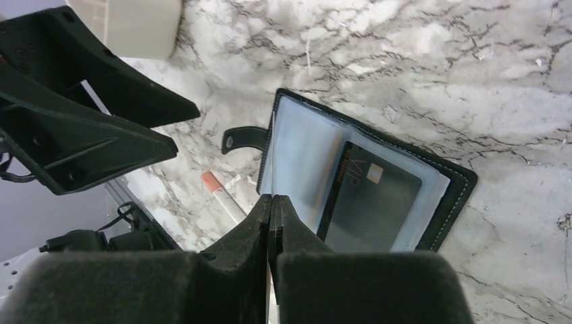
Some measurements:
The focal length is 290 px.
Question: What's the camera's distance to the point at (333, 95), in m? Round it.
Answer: About 0.21 meters from the camera.

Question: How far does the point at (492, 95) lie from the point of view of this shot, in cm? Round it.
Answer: About 14 centimeters from the camera.

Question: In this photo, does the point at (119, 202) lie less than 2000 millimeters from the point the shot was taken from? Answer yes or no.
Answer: yes

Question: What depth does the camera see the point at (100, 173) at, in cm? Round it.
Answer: Maybe 20 centimeters.

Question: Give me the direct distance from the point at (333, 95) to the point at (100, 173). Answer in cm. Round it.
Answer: approx 17 centimeters

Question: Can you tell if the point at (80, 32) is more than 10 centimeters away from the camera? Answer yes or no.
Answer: yes

